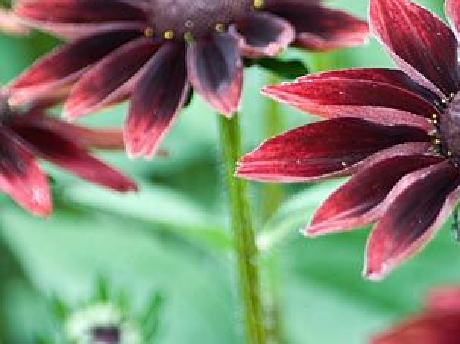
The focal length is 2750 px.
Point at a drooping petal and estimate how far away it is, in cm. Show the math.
Location: (324, 149)
Endpoints: (237, 167), (419, 131)
Size in the image = √((419 - 237)² + (167 - 131)²) = 186 px
True size ≈ 2.6 cm
Depth = focal length · true size / size in the image = 2750 · 2.6 / 186 = 38.4 cm
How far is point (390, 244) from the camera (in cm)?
37.1
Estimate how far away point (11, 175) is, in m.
0.43
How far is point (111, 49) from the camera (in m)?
0.44
